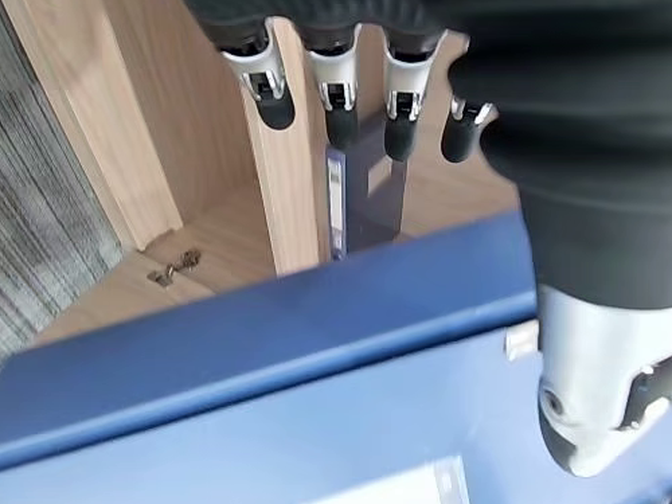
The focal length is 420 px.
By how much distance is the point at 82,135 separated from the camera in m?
0.737

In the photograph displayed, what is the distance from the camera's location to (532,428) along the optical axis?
163 mm

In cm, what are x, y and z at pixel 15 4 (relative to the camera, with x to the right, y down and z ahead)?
(-43.0, -33.4, 61.0)

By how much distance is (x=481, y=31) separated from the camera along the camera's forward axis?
0.057 m

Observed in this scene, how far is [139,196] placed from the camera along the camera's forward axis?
861 mm

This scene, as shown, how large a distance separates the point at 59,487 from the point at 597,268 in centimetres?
17.1

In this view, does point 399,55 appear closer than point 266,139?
Yes

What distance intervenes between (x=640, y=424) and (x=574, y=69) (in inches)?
2.66

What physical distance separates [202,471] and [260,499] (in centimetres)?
3.4

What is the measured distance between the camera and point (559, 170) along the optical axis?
0.190 feet

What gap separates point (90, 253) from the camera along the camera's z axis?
0.889 meters

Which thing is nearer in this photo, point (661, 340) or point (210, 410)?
point (661, 340)

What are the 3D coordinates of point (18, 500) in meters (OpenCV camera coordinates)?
(-0.104, 0.082, 0.144)

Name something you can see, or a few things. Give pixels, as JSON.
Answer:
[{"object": "dark blue binder", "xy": [368, 194]}]

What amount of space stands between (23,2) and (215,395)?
719 millimetres

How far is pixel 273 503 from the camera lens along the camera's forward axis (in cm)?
17.2

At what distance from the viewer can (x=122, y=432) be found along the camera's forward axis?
0.133m

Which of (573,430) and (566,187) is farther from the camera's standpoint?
(573,430)
